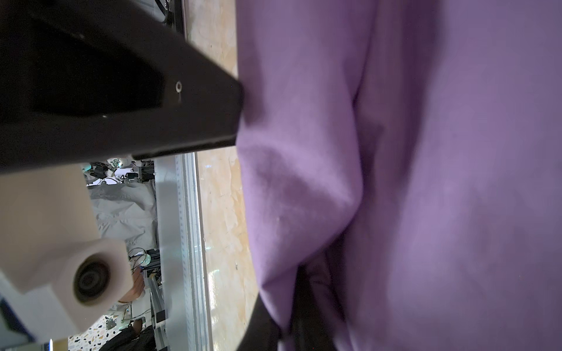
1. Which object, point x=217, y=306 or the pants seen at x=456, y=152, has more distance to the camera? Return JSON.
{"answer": "point x=217, y=306"}
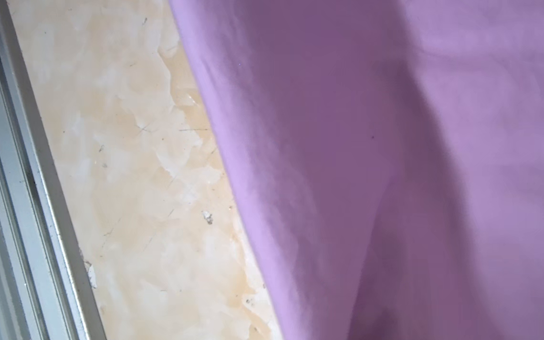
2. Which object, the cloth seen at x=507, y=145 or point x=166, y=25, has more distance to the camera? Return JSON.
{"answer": "point x=166, y=25"}
